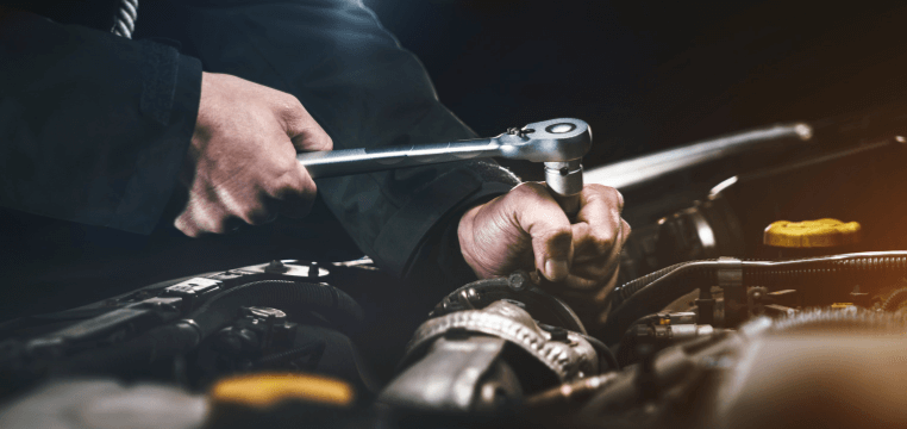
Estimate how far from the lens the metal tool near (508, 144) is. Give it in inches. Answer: 17.5in
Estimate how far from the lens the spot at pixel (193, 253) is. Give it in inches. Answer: 25.2in
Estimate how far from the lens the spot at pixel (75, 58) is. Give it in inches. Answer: 16.7in
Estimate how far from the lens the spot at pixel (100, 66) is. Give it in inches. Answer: 16.9in
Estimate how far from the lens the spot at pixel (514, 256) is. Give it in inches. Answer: 20.7in
